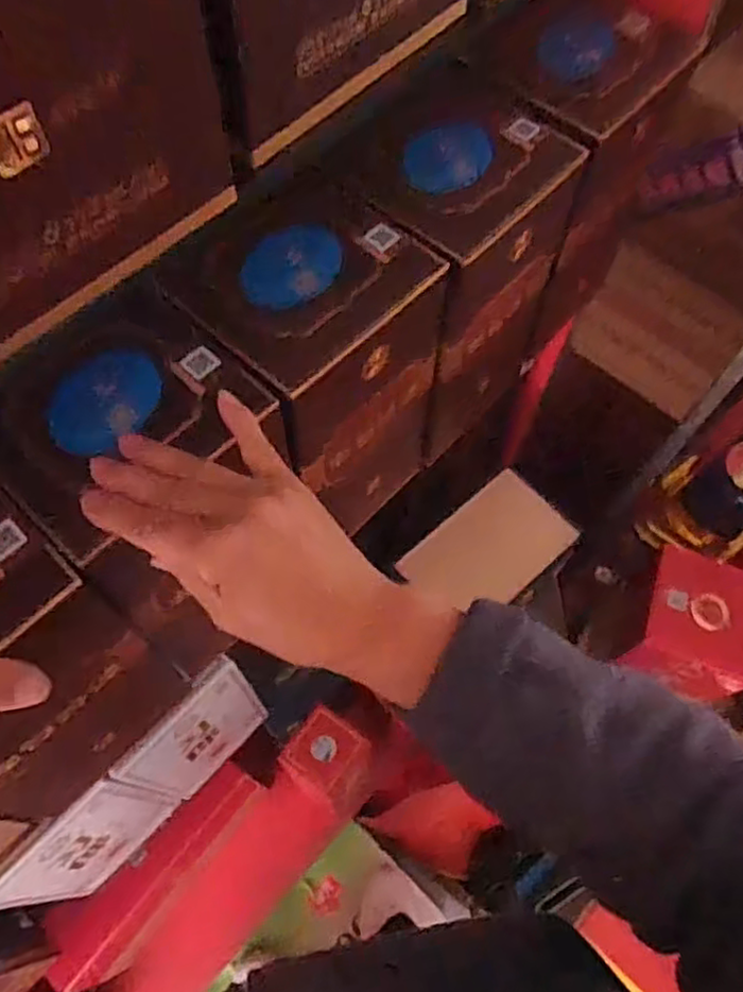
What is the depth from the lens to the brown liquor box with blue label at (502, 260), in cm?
53.8
